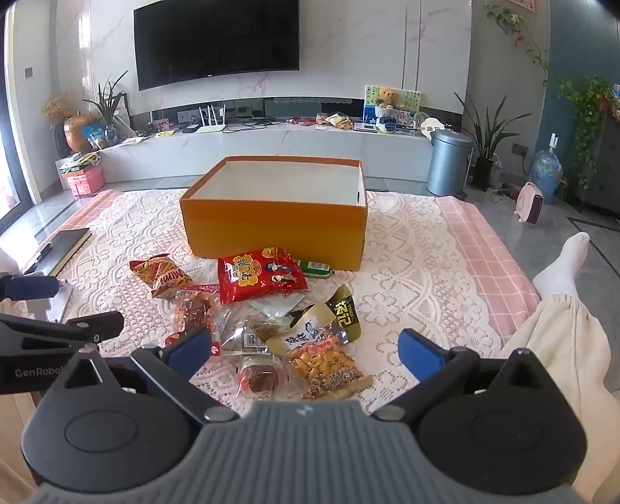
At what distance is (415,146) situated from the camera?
5.377ft

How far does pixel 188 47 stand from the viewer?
4.670ft

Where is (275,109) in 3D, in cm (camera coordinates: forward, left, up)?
(183.0, 21.2, 106.2)

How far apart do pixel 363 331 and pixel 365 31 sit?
1901 mm

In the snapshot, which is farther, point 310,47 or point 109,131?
point 109,131

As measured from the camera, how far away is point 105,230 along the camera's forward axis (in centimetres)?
57.3

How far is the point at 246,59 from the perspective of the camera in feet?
4.916

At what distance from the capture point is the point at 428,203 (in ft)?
2.179

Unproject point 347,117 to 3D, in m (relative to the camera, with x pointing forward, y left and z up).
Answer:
(1.800, -0.285, 0.981)

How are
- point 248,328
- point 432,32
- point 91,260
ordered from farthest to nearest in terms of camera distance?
point 432,32
point 91,260
point 248,328

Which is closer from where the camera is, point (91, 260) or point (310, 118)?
point (91, 260)

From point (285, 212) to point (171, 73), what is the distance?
188.8 cm

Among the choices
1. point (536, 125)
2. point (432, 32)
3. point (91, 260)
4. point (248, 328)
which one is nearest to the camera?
point (248, 328)

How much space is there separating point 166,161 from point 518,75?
269.3 centimetres

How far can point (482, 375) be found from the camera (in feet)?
0.255

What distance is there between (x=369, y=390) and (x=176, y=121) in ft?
7.335

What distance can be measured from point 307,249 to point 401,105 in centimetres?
173.7

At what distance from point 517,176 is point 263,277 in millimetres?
2488

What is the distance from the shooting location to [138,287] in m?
0.429

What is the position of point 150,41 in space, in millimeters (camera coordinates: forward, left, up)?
(1360, 1080, 1527)

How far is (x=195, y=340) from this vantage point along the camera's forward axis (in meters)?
0.111

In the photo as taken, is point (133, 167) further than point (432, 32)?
Yes

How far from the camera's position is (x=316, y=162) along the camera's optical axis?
56.8cm
